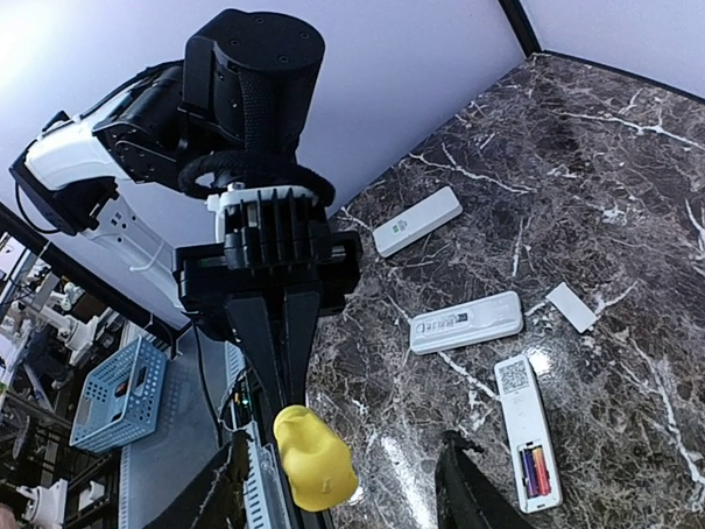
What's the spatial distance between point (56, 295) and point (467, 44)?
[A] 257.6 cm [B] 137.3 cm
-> B
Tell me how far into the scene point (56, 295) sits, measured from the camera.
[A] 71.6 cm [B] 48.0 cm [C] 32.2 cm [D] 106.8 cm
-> D
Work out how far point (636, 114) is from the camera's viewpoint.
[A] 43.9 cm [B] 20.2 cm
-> A
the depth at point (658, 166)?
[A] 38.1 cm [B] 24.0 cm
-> A
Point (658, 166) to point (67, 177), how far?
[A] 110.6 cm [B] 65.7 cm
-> B
